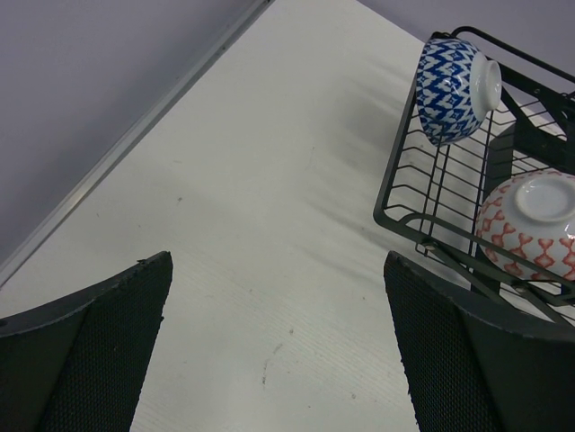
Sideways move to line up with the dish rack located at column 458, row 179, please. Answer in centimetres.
Around 24.8 cm to the right.

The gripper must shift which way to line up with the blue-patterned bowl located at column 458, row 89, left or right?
The blue-patterned bowl located at column 458, row 89? right.

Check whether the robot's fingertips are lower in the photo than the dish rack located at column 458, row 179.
Yes.

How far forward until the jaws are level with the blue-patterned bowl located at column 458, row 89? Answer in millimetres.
233 mm more.

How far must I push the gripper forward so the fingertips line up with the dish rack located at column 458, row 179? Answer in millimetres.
The dish rack located at column 458, row 179 is 294 mm ahead.

